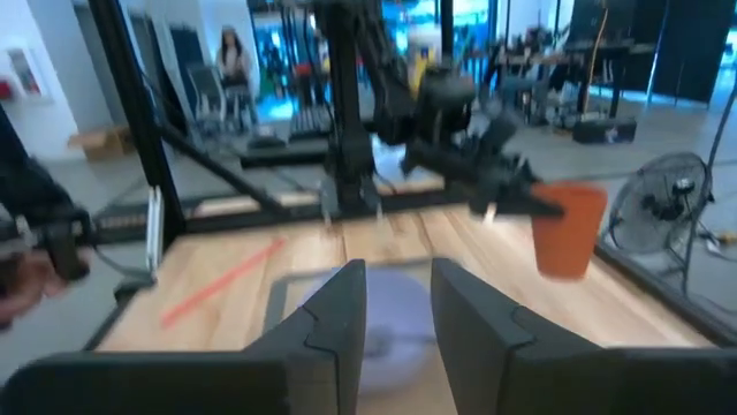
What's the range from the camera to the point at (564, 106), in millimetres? 4508
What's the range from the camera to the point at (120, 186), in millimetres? 3535
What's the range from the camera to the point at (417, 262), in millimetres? 606
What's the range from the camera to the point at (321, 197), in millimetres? 840
